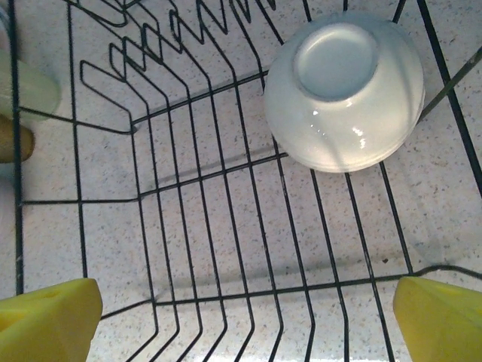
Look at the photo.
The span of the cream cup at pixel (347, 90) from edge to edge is 10.2 cm.
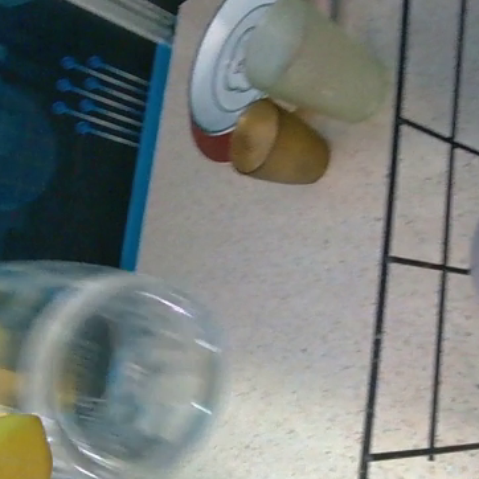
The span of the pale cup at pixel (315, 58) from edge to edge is 7.6 cm.
